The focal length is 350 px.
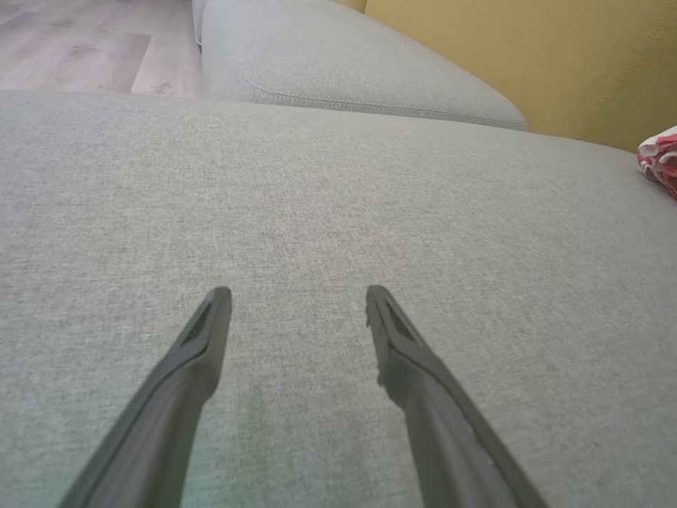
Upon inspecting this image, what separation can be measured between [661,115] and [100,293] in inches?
34.20

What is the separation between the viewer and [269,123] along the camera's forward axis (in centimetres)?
26.9

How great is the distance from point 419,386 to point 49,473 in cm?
9.8

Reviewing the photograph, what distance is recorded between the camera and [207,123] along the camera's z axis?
0.24 metres

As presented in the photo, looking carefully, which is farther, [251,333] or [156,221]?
[156,221]

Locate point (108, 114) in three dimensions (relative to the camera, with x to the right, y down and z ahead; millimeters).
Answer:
(-162, -100, 228)

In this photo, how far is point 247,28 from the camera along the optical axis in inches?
27.00

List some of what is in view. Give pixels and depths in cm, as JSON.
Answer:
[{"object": "yellow backrest", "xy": [586, 63], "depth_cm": 63.4}]

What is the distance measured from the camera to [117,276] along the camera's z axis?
0.12 meters

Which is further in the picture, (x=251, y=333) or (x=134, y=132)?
(x=134, y=132)

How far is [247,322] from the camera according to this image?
12.6cm

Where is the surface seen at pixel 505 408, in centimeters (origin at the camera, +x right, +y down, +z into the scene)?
(6.1, 5.7, 13.0)

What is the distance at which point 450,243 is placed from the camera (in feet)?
0.63

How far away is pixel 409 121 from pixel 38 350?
360mm

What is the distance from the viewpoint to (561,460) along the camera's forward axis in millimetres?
123

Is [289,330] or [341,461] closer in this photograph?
[341,461]

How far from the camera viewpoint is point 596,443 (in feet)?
0.43

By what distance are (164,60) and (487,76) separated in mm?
1389
